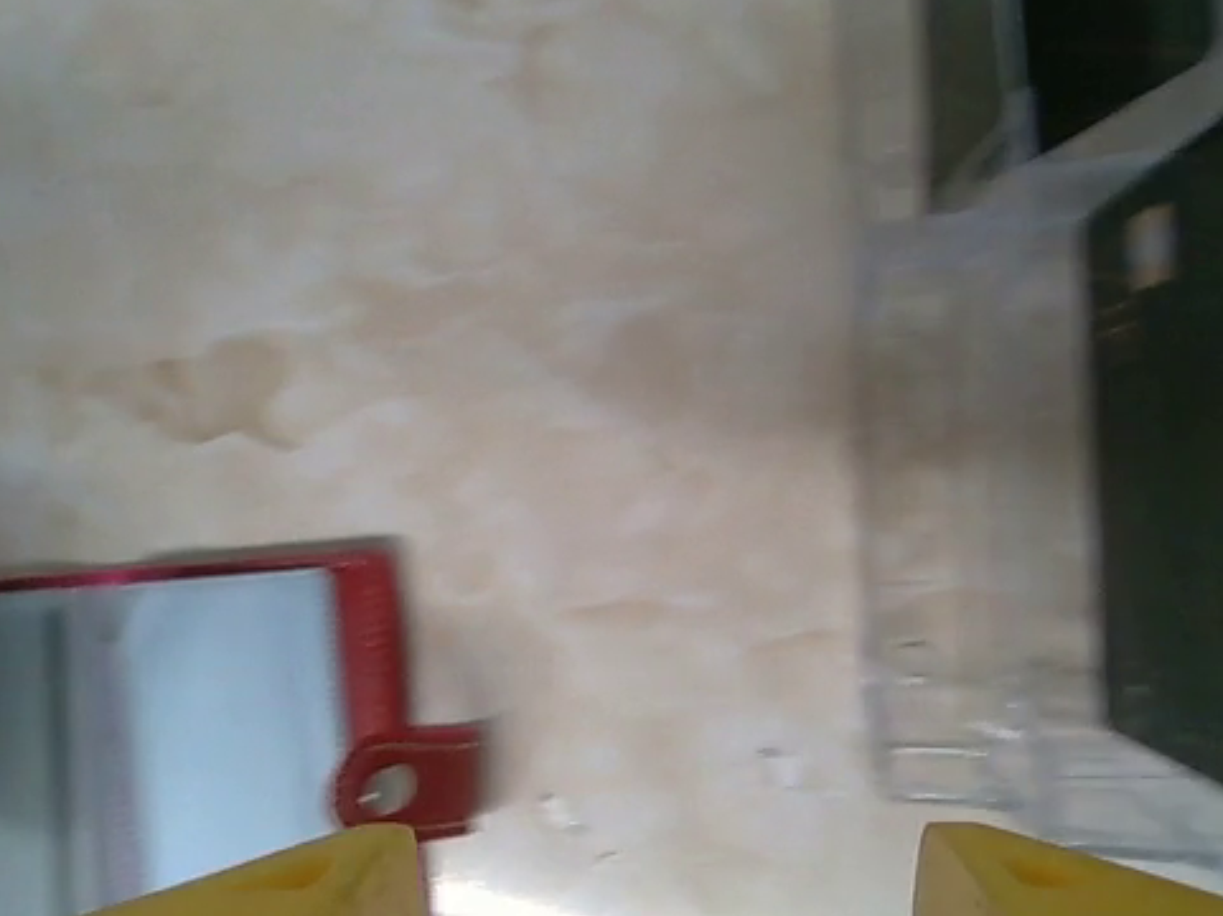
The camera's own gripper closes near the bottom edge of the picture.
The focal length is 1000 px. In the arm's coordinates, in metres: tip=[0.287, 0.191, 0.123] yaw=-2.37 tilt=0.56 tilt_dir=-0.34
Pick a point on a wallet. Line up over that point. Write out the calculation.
Wallet: pixel (102, 764)
Spot straight below the gripper: (815, 688)
Gap right in the image ≈ -0.176 m
Gap up in the image ≈ -0.024 m
Image right, in the arm's axes = (cos(yaw), sin(yaw)) = (cos(-2.37), sin(-2.37)) = (-0.717, -0.697)
Image up, in the arm's axes = (-sin(yaw), cos(yaw)) = (0.697, -0.717)
Move = gap right · image right + gap up · image up = -0.176 · (-0.717, -0.697) + (-0.024) · (0.697, -0.717) = (0.109, 0.140) m
New position = tip + move = (0.287, 0.191) + (0.109, 0.140) = (0.396, 0.331) m
Length of the move = √(0.109² + 0.140²) = 0.177 m
Lined up before moving (within 0.02 m)? 0.177 ≥ 0.02, so no
